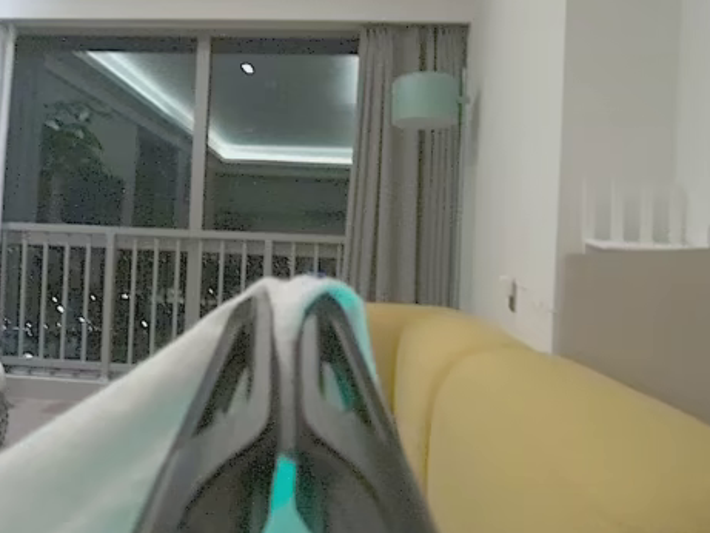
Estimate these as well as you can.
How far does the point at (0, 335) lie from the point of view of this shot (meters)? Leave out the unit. 3.605
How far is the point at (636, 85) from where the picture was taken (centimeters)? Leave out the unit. 176.9
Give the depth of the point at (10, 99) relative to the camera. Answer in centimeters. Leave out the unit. 346.6
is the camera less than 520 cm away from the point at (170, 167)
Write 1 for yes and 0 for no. 1
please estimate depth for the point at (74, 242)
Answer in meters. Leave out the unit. 3.577
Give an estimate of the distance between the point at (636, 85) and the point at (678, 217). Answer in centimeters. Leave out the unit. 30.9
